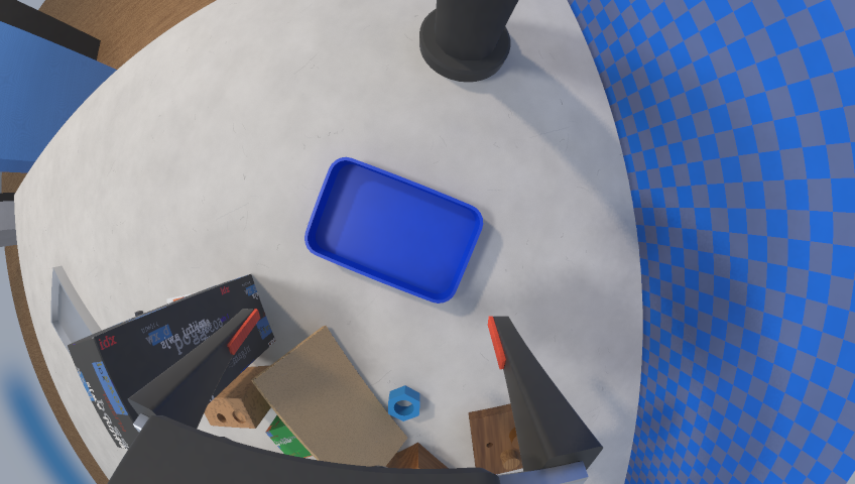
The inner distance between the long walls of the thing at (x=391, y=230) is 8.4 centimeters.
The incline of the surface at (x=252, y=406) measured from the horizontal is 90 degrees.
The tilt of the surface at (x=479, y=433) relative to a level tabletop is 0 degrees.
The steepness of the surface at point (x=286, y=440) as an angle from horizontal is 0 degrees.
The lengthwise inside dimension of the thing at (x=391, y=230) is 13.6 centimeters.
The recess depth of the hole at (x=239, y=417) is 0.4 centimeters.
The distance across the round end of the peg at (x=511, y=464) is 2.0 centimeters.
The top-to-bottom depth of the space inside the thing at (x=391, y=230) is 2.2 centimeters.
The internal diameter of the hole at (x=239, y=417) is 1.5 centimeters.
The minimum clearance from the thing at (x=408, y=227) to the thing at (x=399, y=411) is 10.3 centimeters.
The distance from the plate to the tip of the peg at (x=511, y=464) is 1.7 centimeters.
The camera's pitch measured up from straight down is 5 degrees.
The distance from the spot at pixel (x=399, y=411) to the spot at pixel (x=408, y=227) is 19.2 centimeters.
